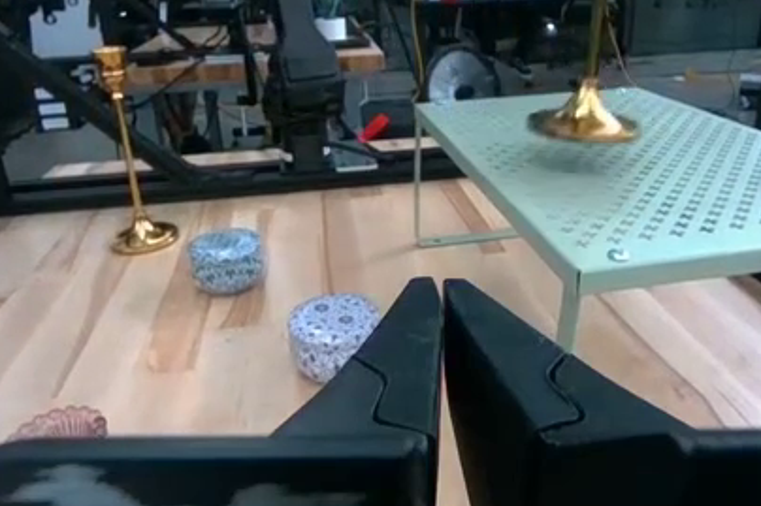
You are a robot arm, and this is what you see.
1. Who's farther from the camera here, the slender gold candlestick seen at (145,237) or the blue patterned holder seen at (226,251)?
The slender gold candlestick
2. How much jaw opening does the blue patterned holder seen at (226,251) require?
5.7 centimeters
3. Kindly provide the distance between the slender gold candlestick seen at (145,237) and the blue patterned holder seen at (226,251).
15.6 centimeters
